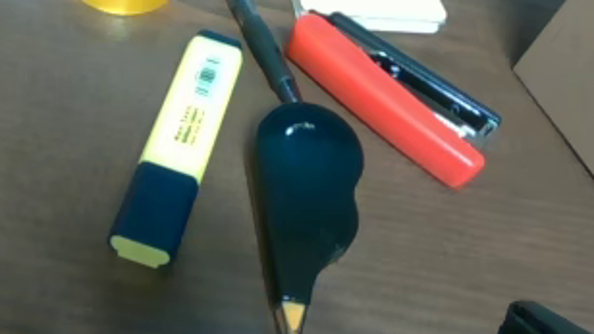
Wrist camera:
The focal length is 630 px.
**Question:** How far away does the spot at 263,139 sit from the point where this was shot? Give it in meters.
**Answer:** 0.256

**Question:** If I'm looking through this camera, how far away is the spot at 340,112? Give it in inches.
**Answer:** 11.6

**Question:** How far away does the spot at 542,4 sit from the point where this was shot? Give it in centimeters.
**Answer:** 39.2

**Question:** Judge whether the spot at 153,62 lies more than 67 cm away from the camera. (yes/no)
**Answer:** no

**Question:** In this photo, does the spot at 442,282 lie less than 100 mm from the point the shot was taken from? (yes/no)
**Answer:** no

